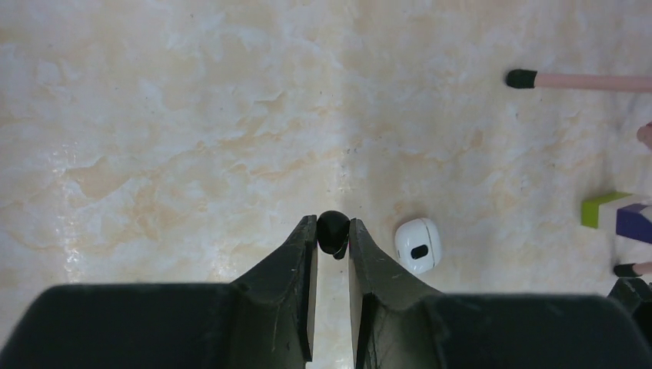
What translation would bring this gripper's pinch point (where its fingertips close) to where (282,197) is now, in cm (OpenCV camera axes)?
(-4.4, -0.8, 14.8)

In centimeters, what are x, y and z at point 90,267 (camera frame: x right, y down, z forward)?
(-19.0, 6.5, 25.8)

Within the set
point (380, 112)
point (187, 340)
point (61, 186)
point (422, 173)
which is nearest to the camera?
point (187, 340)

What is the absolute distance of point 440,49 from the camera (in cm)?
32.3

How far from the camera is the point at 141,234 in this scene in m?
0.266

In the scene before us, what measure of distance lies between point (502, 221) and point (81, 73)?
42.0cm

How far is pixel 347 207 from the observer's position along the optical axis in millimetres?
317

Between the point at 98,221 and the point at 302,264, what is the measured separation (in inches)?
9.38

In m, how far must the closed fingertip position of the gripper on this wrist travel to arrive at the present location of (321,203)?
0.160

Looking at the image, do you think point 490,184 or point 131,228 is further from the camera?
point 490,184

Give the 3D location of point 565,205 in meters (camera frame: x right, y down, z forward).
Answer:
(0.287, 0.026, 0.403)

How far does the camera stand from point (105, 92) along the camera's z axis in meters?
0.245

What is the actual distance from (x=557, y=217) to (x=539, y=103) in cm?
14.2

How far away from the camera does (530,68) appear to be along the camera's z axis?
0.359 metres

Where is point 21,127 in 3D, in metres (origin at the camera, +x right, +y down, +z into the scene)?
(-0.220, -0.040, 0.233)

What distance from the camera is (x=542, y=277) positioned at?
1.343ft

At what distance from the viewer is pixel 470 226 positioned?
36.4 cm

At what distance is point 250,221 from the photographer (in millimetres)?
291

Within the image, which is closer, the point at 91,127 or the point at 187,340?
the point at 187,340

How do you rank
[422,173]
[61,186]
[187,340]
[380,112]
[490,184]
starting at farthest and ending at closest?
1. [490,184]
2. [422,173]
3. [380,112]
4. [61,186]
5. [187,340]

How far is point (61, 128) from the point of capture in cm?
24.0

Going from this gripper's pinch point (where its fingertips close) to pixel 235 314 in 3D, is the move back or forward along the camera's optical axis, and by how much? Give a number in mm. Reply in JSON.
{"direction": "back", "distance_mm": 114}

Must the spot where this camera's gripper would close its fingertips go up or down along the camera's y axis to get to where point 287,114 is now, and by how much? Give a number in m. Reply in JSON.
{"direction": "up", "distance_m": 0.080}

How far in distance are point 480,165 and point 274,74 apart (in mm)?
234

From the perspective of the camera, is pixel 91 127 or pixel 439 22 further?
pixel 439 22

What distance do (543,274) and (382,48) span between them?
33.6 cm

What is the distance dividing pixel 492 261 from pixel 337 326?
7.63 inches
